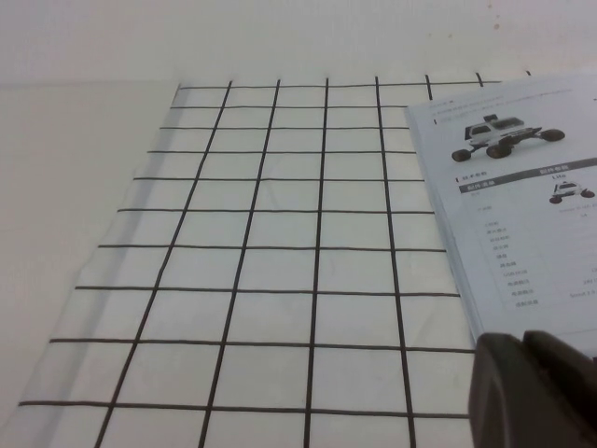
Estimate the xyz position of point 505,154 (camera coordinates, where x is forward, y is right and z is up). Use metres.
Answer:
(0.414, 0.153, 0.056)

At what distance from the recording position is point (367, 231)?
373mm

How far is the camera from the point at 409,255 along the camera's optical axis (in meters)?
0.353

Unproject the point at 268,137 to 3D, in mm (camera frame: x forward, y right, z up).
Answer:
(475, -22, 79)

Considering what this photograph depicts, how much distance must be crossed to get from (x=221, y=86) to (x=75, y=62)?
0.472ft

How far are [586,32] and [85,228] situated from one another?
0.481m

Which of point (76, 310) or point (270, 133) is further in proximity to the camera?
point (270, 133)

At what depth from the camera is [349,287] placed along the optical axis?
0.335 metres

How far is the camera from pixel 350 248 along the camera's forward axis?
0.361 m

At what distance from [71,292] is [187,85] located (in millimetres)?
283

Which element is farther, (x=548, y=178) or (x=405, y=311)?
(x=548, y=178)

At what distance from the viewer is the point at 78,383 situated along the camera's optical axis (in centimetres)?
29.3

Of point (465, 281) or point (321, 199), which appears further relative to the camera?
point (321, 199)

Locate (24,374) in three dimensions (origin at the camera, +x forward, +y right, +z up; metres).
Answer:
(0.299, -0.142, -0.076)

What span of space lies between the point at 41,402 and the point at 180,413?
0.072m

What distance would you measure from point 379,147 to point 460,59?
16.5 centimetres

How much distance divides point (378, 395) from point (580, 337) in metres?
0.107

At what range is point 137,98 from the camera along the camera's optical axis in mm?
541

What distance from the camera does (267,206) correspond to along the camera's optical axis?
0.401 meters

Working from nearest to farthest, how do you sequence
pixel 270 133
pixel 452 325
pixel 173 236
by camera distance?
1. pixel 452 325
2. pixel 173 236
3. pixel 270 133

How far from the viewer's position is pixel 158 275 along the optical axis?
0.351m

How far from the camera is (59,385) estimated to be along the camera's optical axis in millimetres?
292

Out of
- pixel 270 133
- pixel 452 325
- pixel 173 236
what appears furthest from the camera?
pixel 270 133
